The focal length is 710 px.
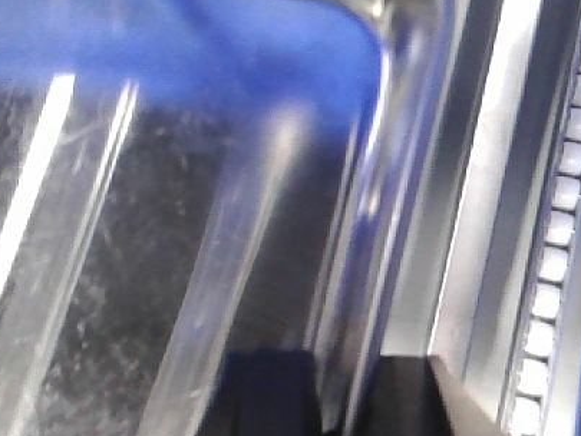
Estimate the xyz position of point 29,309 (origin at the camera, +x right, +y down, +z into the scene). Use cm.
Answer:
(-8.0, 2.8, 22.2)

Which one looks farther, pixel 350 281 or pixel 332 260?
pixel 332 260

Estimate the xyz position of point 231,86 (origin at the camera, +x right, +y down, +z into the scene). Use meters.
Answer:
(-0.018, -0.041, 0.218)

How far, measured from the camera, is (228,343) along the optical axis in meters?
0.211

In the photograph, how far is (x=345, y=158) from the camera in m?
0.206

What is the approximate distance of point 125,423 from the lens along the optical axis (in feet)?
0.696

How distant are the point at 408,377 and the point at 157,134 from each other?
14.0 cm

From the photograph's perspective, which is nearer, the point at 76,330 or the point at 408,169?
the point at 408,169

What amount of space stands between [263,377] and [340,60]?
0.118m

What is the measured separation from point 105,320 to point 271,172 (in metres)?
0.068

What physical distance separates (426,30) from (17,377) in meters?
0.157

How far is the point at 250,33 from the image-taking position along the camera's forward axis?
203 millimetres

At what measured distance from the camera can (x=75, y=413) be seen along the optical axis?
0.707 ft

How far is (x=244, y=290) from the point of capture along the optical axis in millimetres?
212

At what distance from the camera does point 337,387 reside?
0.109 meters

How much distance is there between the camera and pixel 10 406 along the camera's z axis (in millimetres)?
218

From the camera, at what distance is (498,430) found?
3.60 inches

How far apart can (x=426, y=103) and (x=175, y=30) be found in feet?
0.280

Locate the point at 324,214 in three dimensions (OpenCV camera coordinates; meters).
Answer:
(0.010, -0.001, 0.209)

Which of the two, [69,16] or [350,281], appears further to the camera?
[69,16]

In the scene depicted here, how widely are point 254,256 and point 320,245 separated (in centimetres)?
2.0
